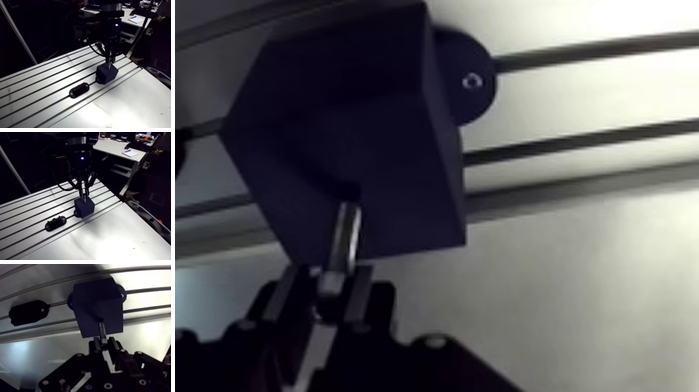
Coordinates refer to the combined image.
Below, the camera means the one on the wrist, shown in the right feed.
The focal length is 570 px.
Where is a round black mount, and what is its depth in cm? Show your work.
Position in the image: (463, 73)
Opposite edges: (458, 29), (479, 116)
Apparent size = sqrt((479 - 458)^2 + (116 - 29)^2) = 89 px
Actual size: about 3.9 cm
Depth = focal length * actual size / apparent size = 570 * 3.9 / 89 = 25.0 cm
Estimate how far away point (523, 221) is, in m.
0.297
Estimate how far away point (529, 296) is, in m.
0.344
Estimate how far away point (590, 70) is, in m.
0.243
